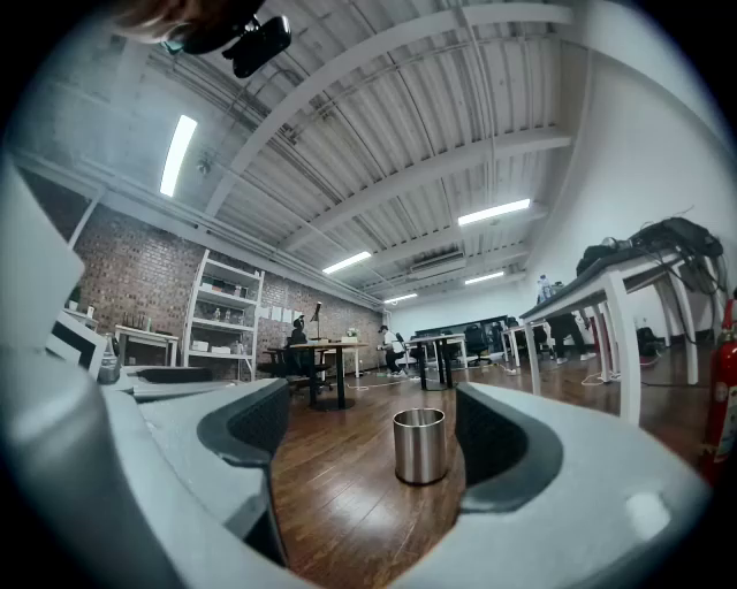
When pixel x=430, y=140 and pixel x=377, y=434 are compared by camera distance, the farther is pixel x=430, y=140.
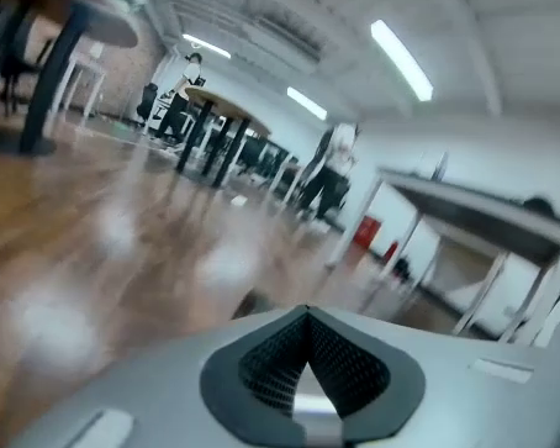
When pixel x=444, y=241 and pixel x=410, y=117 are compared by camera distance, the farther is pixel x=410, y=117.
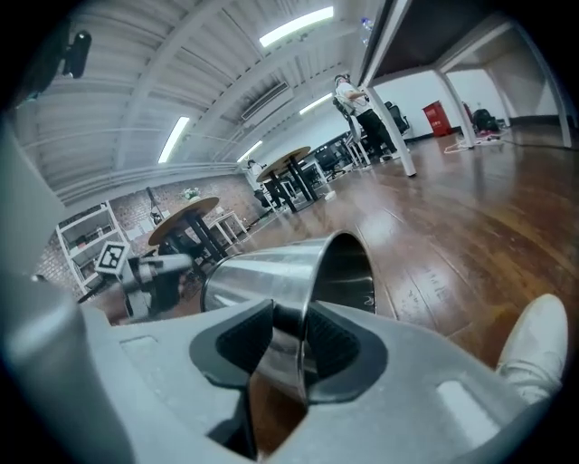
When pixel x=387, y=232 and pixel x=267, y=235 are compared by camera distance, the farther is pixel x=267, y=235.
